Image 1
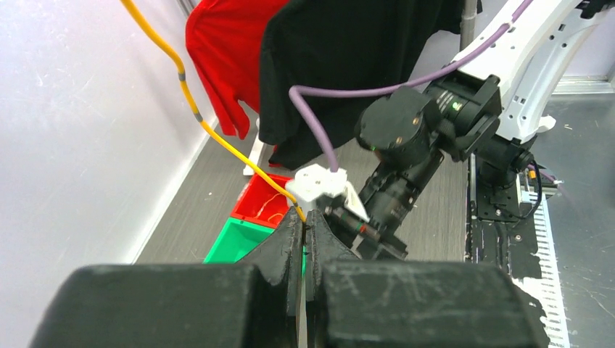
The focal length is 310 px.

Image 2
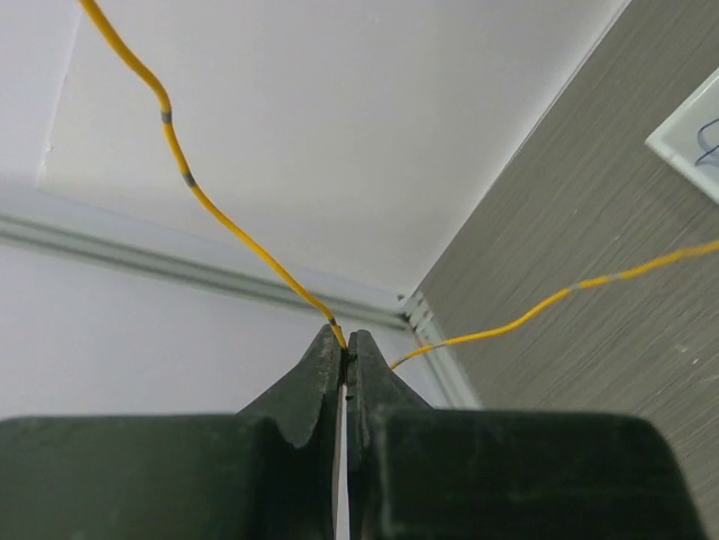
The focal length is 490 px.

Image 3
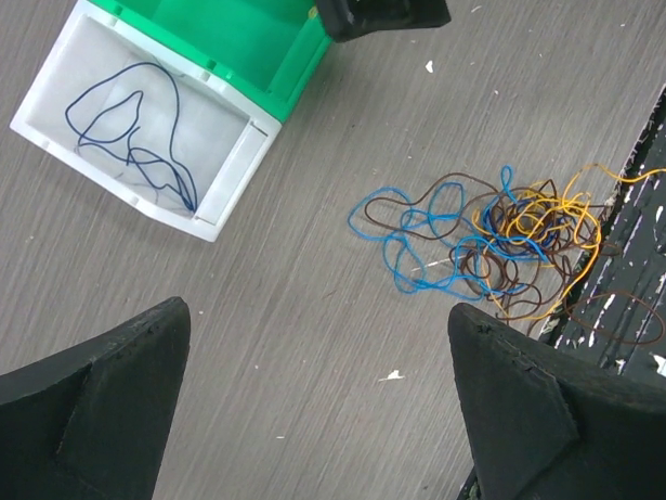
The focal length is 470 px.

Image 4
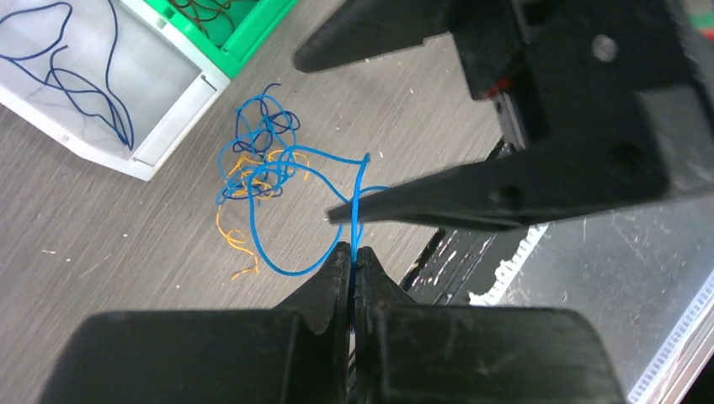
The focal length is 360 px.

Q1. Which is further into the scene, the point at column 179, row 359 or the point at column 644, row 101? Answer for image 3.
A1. The point at column 644, row 101.

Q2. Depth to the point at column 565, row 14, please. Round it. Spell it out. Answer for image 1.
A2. Thirteen inches.

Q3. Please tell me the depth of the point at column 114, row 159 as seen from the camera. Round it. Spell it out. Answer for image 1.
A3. Twenty-eight inches.

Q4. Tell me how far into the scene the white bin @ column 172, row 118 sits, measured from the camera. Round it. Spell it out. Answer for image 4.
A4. Twelve inches.

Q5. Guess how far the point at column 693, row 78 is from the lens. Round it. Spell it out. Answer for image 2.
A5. Twenty-one inches.

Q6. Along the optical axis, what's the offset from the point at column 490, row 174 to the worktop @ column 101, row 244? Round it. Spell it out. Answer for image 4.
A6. Ten inches.

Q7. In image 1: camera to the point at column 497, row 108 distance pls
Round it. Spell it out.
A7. Thirteen inches.

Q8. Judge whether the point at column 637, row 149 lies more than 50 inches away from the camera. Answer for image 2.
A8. No.

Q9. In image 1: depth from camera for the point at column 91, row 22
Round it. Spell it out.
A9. Twenty-five inches.

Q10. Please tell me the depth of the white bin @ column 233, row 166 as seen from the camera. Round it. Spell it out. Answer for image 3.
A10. Fifteen inches.

